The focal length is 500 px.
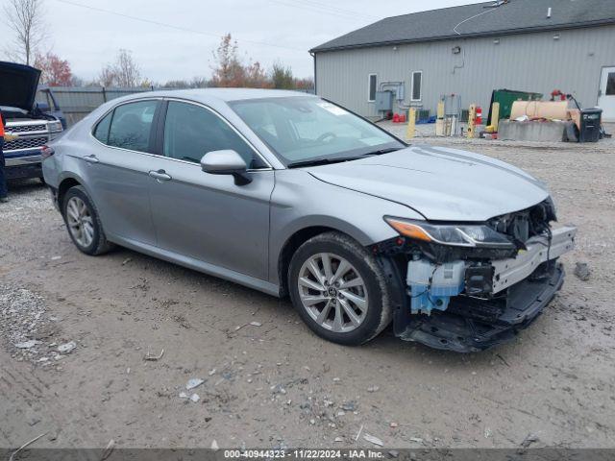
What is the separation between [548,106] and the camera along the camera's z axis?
15859 millimetres

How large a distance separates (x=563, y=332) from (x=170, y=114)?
139 inches

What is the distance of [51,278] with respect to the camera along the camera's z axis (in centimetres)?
483

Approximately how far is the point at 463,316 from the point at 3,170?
775 centimetres

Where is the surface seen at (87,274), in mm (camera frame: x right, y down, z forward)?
(-2140, 426, 4898)

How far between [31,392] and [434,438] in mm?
2371

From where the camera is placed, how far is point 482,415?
107 inches

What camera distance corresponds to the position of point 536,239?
332 cm

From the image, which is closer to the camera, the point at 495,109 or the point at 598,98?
the point at 495,109

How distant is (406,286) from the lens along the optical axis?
3031 millimetres

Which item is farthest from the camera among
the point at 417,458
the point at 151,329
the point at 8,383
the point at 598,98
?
the point at 598,98

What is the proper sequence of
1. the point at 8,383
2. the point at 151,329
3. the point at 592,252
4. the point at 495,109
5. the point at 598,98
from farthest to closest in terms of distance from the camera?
the point at 598,98, the point at 495,109, the point at 592,252, the point at 151,329, the point at 8,383

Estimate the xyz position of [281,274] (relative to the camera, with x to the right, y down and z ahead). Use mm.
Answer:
(-191, 316, 3637)

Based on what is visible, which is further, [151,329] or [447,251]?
[151,329]

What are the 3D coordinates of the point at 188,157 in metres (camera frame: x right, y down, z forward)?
(-0.97, -0.60, 4.10)

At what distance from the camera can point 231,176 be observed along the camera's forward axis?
3760 mm

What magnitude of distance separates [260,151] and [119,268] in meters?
2.27

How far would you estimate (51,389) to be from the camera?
3.06 m

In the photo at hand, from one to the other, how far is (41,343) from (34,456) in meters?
1.25

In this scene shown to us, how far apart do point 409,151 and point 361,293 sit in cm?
157

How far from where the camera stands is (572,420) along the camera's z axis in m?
2.67

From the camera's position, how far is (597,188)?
7.92m

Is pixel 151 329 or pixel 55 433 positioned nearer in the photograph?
pixel 55 433
